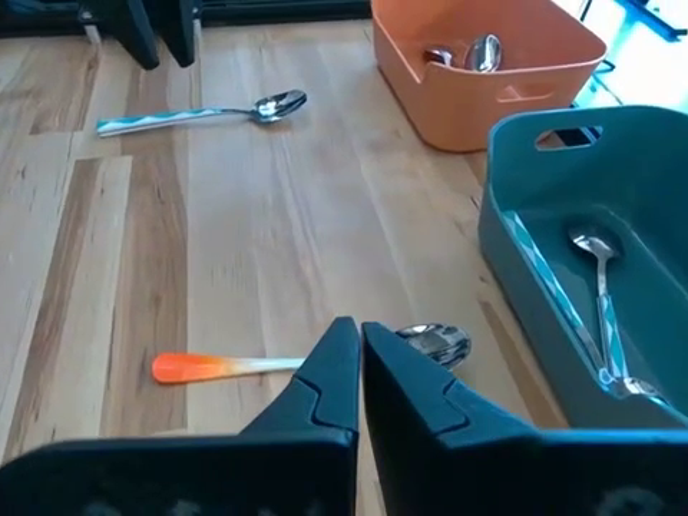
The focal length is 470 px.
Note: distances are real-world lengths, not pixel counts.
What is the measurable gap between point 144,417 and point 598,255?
0.291m

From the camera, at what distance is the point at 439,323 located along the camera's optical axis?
28.3 centimetres

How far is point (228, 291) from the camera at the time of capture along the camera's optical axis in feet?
0.943

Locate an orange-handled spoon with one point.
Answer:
(285, 363)

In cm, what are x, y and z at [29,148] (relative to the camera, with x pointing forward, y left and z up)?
(36.3, 25.4, 8.9)

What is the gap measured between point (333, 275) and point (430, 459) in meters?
0.242

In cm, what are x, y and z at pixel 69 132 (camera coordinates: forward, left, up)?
(37.9, 23.1, 10.5)

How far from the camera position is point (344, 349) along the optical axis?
0.282ft

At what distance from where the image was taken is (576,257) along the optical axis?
0.316 meters

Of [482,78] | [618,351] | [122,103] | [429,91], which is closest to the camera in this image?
[618,351]

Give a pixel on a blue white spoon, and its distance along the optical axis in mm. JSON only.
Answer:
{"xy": [201, 116], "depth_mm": 402}

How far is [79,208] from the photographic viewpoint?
325 mm

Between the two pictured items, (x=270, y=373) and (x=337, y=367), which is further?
(x=270, y=373)

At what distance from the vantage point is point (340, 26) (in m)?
0.527

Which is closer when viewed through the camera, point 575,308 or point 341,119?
point 575,308

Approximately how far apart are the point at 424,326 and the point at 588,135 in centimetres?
17.7

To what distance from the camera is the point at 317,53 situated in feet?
1.588

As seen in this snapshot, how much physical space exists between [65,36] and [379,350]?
1.847ft

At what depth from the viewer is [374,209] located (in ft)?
1.123
